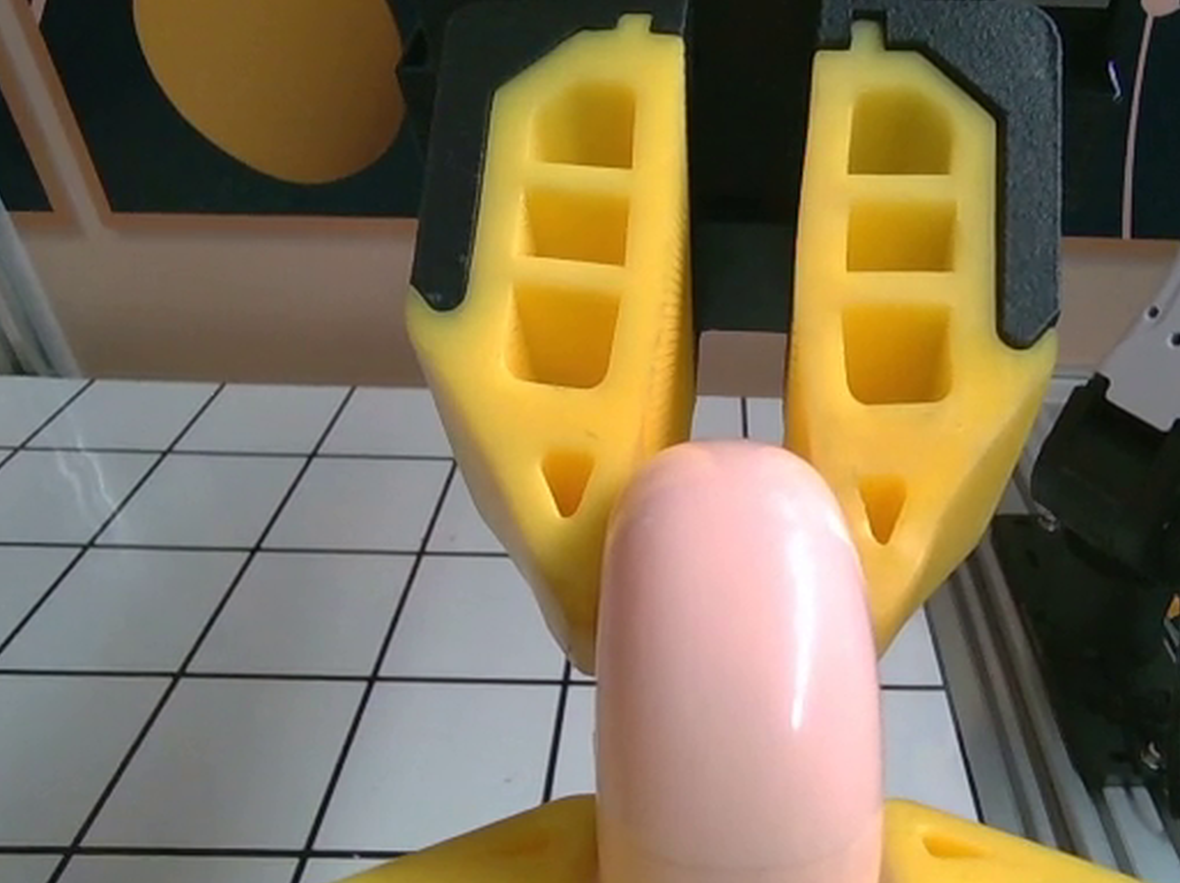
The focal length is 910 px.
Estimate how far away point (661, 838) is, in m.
0.063
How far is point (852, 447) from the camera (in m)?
0.086
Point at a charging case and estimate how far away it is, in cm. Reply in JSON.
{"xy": [737, 736], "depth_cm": 6.3}
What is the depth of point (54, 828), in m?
0.396
